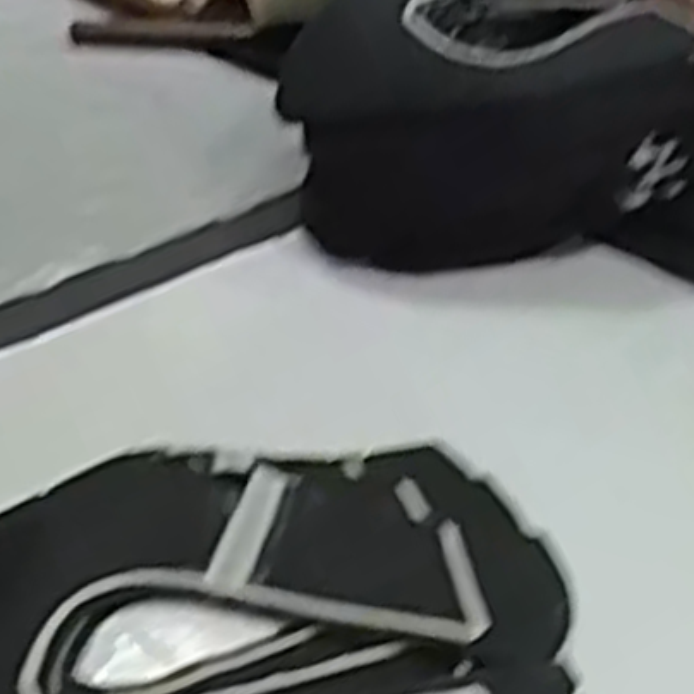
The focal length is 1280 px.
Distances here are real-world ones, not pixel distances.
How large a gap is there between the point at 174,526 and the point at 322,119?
261mm

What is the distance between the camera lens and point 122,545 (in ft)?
1.550

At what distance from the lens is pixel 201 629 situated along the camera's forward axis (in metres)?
0.442

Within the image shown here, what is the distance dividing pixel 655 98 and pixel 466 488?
0.261 m

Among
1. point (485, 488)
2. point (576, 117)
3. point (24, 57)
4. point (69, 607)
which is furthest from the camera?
point (24, 57)

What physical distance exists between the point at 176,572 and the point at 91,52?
54.6cm

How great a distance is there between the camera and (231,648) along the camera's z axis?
1.428 ft

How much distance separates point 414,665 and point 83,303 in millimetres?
286

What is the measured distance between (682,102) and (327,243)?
0.202 metres

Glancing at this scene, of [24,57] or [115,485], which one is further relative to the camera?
[24,57]

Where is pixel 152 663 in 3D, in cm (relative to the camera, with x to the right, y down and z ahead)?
(-6.5, 10.7, 43.1)

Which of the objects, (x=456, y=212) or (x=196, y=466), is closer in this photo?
(x=196, y=466)

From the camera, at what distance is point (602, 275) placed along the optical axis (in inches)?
25.37

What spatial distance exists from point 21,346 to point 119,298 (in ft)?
0.187

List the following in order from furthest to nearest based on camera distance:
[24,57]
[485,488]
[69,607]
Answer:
[24,57] → [485,488] → [69,607]

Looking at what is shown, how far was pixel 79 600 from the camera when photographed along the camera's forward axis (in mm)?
452

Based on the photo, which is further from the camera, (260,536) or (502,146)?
(502,146)

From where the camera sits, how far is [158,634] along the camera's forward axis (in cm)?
44.2

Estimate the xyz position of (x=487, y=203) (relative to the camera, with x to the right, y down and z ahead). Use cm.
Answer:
(7.1, -7.2, 64.9)

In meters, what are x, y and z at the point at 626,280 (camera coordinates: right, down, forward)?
(0.140, -0.033, 0.635)

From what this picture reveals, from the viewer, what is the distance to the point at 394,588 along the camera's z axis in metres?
0.445

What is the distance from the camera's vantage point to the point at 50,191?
2.306 feet

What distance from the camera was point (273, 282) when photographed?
2.079ft
